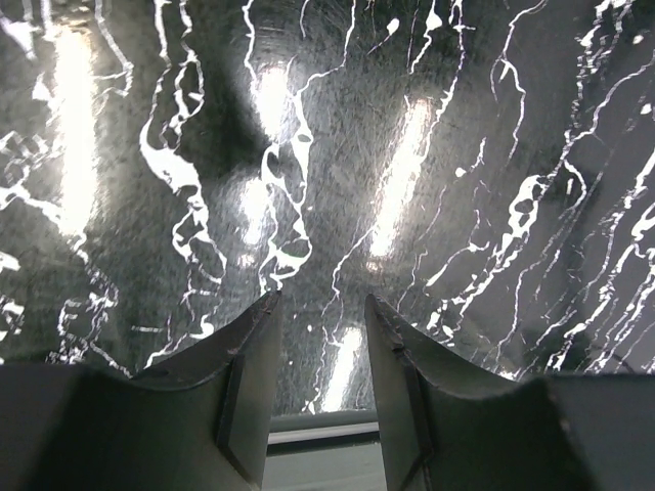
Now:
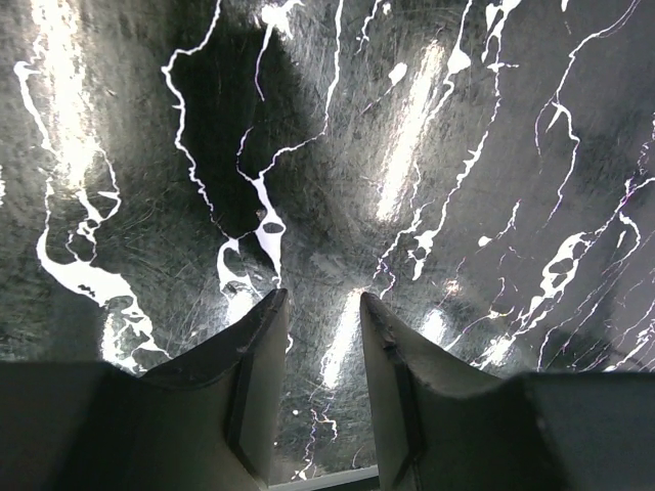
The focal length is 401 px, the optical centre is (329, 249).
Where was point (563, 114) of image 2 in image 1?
[510, 69]
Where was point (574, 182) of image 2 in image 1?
[525, 128]
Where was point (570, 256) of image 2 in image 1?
[530, 197]
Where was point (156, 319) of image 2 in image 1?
[212, 210]
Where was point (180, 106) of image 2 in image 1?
[251, 35]
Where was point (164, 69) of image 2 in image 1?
[244, 7]
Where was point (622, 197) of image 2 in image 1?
[565, 146]
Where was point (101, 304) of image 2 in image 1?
[174, 190]
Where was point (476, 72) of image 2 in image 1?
[445, 30]
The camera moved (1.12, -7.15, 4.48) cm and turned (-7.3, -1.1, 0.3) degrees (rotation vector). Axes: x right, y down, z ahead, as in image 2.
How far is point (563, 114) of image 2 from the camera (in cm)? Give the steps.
In image 1: (510, 69)
Lens distortion: small
Corrected for the turn = (510, 69) rotated by (7.3, 1.1, -0.3) degrees = (531, 0)
Shift in y = 0 - 114 = -114 px
Pixels from centre = 0 - 249 = -249 px
Depth = (focal length * move down - pixels from centre * move ahead) / shift = (401 * (-7.15) - (-249) * 4.48) / (-114) = (-2867.15 - (-1115.52)) / (-114) = -1751.63 / (-114) = 15.4 cm
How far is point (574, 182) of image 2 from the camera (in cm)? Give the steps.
In image 1: (525, 128)
Lens distortion: small
Corrected for the turn = (525, 128) rotated by (7.3, 1.1, -0.3) degrees = (544, 67)
Shift in y = 67 - 182 = -115 px
Pixels from centre = 67 - 249 = -182 px
Depth = (focal length * move down - pixels from centre * move ahead) / shift = (401 * (-7.15) - (-182) * 4.48) / (-115) = (-2867.15 - (-815.36)) / (-115) = -2051.79 / (-115) = 17.8 cm
